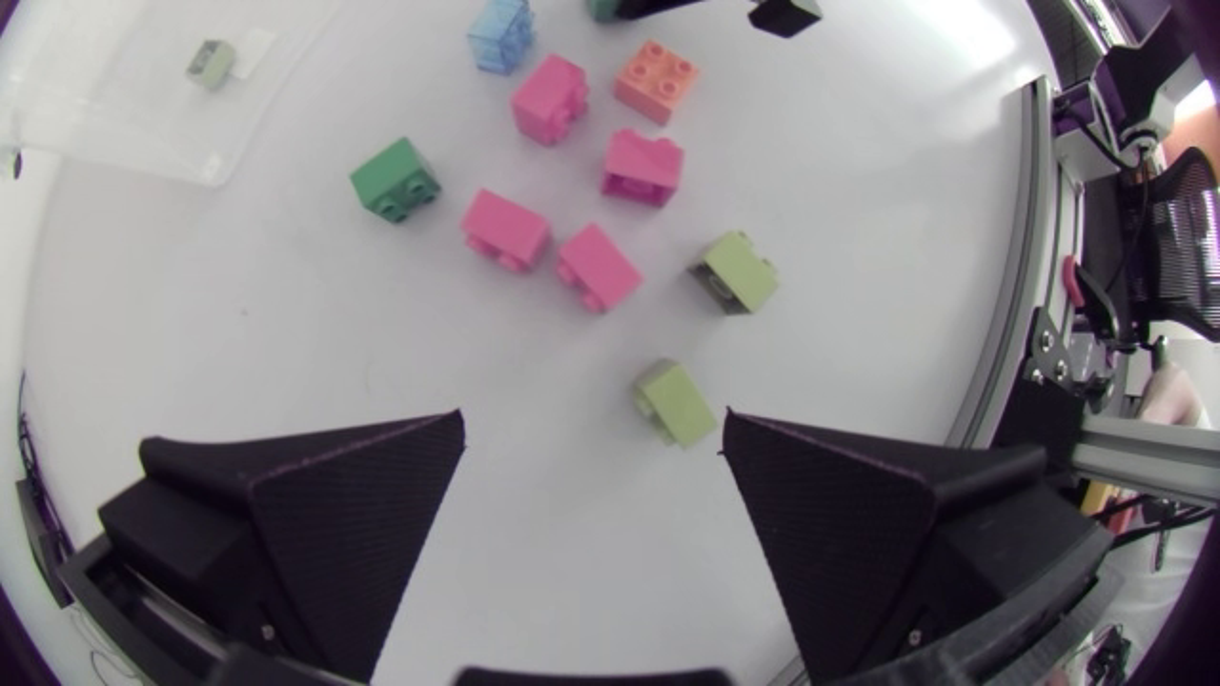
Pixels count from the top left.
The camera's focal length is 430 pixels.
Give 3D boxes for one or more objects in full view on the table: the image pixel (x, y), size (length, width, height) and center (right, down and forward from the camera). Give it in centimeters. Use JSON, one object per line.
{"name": "pink toy brick", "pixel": [637, 168], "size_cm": [3.1, 2.2, 3.1], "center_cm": [1.4, -7.6, 18.1]}
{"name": "pink toy brick", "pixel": [555, 94], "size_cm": [3.5, 2.6, 3.1], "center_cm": [-2.5, -10.8, 17.7]}
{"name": "orange toy brick", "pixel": [656, 79], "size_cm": [3.3, 3.1, 2.4], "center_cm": [2.4, -12.6, 18.4]}

